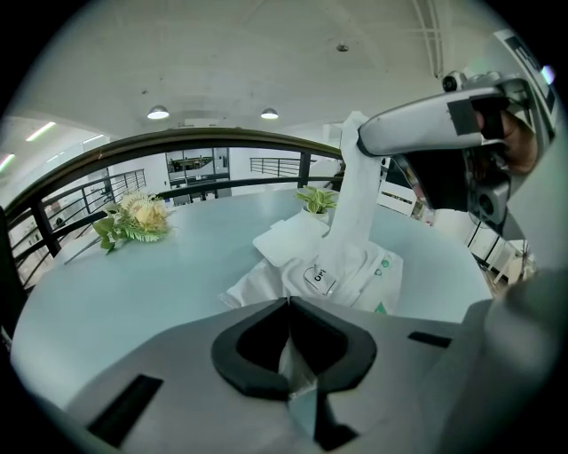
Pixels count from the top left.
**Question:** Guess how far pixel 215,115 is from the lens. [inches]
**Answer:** About 158.9 inches.

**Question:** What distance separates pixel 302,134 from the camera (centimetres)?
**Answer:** Maybe 420.8 centimetres.

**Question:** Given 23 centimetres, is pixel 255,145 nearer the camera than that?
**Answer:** No

